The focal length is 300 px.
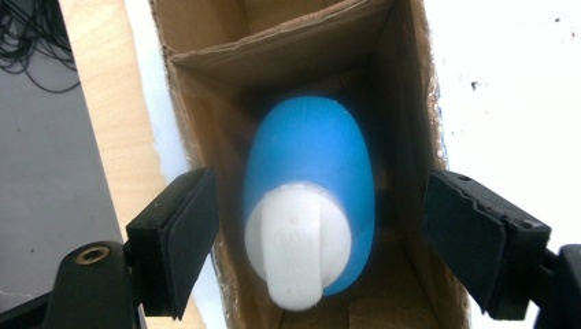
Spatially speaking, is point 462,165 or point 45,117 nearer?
point 462,165

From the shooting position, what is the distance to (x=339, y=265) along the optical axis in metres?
0.087

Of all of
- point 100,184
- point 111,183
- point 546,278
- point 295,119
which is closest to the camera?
point 546,278

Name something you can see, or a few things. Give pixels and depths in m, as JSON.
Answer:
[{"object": "white cap", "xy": [298, 250], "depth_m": 0.081}, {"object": "blue bottle", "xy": [308, 170], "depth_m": 0.105}]

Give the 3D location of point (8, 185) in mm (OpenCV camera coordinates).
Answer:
(-1104, 82, 1156)

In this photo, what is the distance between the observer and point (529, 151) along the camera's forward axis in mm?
249

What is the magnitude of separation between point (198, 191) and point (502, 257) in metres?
0.075

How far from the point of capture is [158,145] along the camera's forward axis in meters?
0.314

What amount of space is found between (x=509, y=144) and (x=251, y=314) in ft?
0.814

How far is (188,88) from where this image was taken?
127 mm

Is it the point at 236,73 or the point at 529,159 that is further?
the point at 529,159

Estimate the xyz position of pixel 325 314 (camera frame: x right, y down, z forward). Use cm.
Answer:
(2.0, 8.6, 17.0)

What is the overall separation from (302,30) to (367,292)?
14.9 cm

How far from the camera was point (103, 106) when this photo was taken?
331mm

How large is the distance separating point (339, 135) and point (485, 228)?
59 mm

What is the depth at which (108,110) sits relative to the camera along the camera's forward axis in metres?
0.330

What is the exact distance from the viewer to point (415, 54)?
10.8cm

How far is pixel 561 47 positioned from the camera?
0.778 ft
